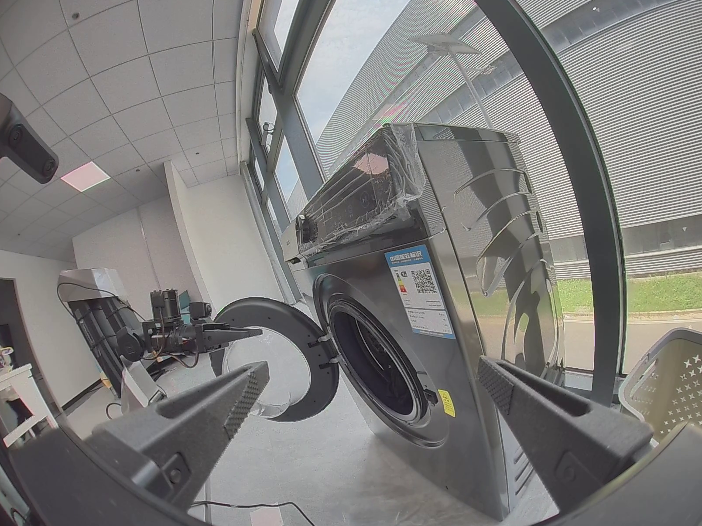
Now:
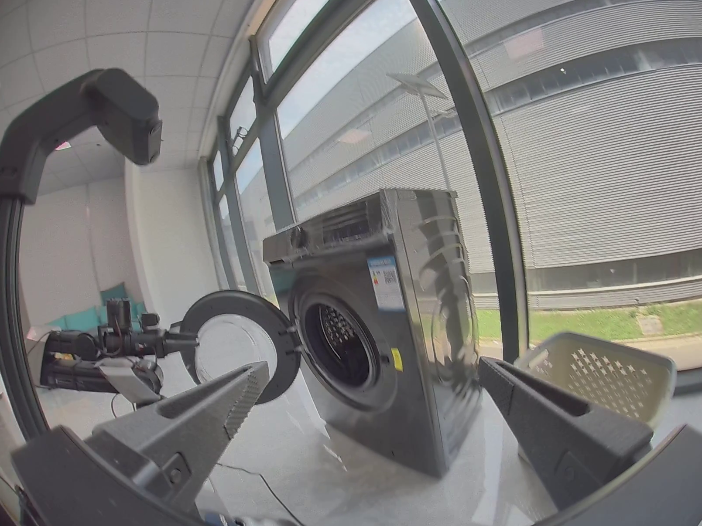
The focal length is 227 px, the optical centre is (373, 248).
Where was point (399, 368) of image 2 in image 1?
[451, 411]
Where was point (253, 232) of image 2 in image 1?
hidden
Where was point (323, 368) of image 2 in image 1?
[363, 383]
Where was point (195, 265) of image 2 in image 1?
[252, 265]
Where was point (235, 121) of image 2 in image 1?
[262, 119]
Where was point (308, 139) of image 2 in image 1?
[332, 118]
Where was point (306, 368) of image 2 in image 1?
[348, 383]
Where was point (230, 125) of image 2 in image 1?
[259, 124]
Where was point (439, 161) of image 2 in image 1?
[485, 104]
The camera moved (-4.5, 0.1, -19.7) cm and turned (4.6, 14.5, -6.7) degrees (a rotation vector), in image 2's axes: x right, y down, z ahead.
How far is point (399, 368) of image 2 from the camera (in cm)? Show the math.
Same point in image 1: (451, 411)
Lens distortion: too large to triangulate
Estimated depth ~ 47.2 cm
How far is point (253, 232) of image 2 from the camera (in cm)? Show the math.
Same point in image 1: hidden, so can't triangulate
Estimated depth ~ 254.5 cm
